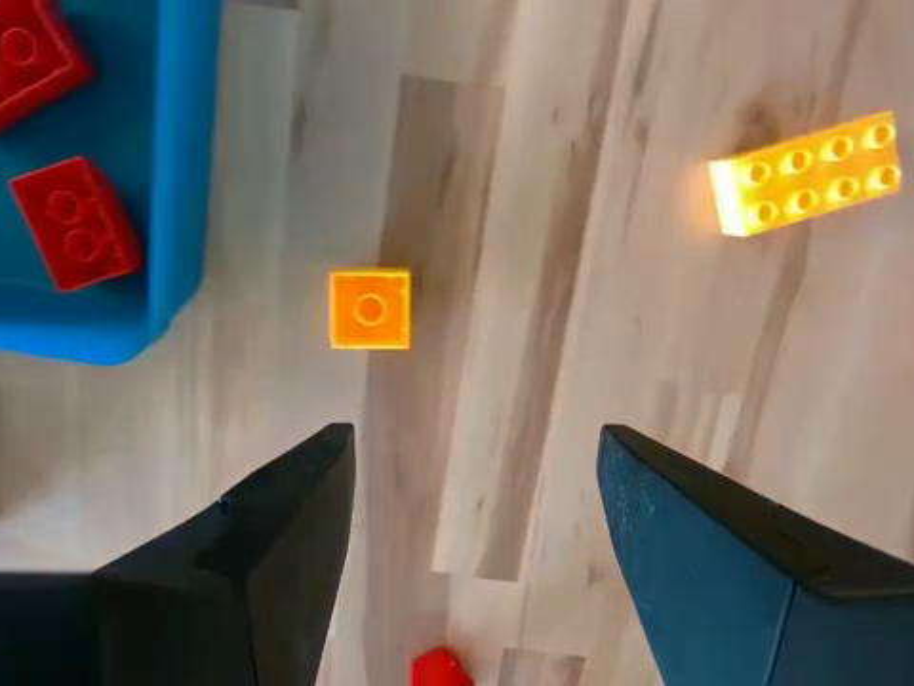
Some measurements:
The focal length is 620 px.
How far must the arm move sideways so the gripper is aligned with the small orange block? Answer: left by 3.6 centimetres
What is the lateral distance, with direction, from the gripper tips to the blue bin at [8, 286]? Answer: left by 20.3 centimetres
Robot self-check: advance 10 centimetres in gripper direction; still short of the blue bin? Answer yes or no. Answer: yes
